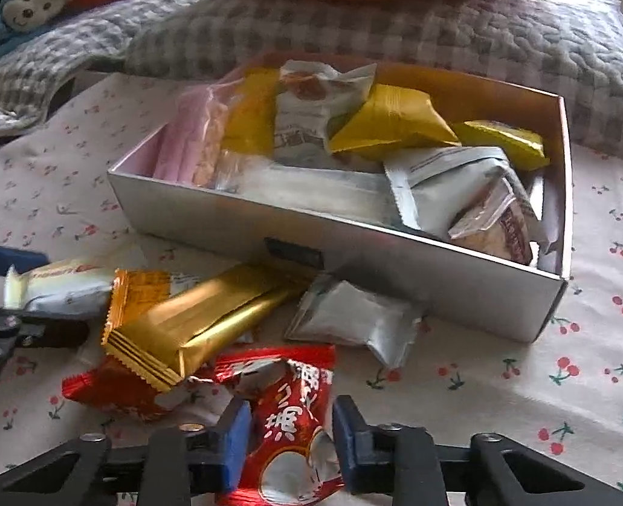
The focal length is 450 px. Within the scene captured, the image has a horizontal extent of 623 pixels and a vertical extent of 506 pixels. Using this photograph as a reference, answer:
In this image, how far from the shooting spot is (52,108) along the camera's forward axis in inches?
17.75

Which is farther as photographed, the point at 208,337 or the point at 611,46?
the point at 611,46

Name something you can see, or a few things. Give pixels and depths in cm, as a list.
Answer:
- red packet (287,427): 12.5 cm

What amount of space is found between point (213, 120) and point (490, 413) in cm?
22.7

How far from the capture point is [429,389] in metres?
0.187

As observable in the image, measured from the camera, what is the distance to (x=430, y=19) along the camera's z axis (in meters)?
0.363

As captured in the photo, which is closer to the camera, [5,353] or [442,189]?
[5,353]

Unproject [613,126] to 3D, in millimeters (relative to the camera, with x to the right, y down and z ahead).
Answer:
(250, -111, 304)

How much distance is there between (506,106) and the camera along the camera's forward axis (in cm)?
30.8

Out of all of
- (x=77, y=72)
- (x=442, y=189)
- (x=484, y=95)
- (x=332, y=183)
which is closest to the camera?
(x=442, y=189)

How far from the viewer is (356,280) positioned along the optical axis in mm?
219

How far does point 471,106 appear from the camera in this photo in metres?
0.321

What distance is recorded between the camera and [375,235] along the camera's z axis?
19.5 cm

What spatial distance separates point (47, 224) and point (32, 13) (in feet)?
1.580

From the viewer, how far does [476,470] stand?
0.077 metres

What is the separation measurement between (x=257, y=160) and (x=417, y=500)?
0.230 m

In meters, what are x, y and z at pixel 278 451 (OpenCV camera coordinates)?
(-0.009, 0.057, 0.121)

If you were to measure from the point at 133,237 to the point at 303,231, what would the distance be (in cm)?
13.2
